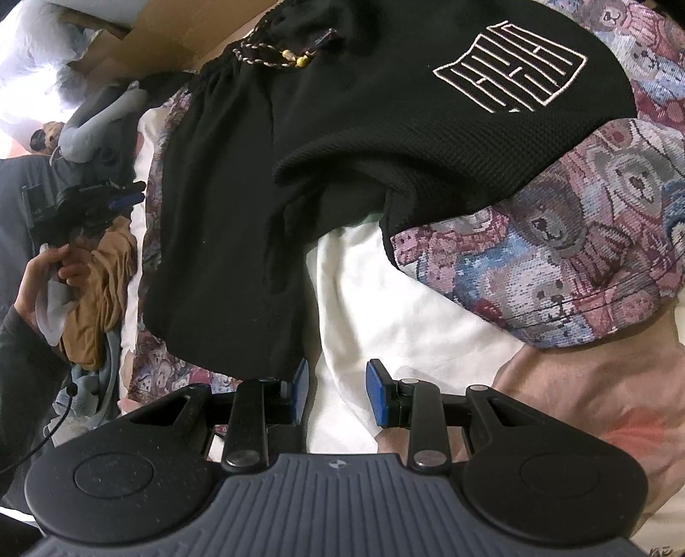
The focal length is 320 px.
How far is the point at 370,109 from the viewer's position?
20.3 centimetres

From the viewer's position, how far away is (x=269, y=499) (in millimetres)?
45

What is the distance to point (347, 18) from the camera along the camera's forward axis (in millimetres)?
214

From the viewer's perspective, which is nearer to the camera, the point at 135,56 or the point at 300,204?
the point at 300,204

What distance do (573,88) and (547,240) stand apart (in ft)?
0.36

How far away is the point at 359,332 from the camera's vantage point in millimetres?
201

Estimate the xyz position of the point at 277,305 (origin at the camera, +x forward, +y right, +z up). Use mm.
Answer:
(214, -43, -9)

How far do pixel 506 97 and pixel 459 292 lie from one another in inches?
4.97

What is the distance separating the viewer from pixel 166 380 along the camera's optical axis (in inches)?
13.36

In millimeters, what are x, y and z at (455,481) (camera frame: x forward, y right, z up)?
(51, 22, -36)

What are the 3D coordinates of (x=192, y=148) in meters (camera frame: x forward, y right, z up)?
(0.348, -0.189, 0.183)

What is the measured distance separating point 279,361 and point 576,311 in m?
0.18

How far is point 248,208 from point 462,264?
20.6 cm

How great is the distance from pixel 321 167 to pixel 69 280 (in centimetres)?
32.4

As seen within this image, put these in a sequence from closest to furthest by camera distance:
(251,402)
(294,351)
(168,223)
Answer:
(251,402) → (294,351) → (168,223)

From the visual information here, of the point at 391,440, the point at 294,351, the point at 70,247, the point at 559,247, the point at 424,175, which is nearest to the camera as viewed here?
the point at 559,247

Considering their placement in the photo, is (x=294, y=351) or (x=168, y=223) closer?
(x=294, y=351)

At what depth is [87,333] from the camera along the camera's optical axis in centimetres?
48.7

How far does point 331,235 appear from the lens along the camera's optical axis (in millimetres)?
224

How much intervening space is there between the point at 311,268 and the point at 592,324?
0.18m

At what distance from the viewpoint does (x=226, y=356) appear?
27.8 centimetres

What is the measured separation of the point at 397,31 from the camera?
19.7 centimetres

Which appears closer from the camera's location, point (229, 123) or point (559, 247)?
point (559, 247)
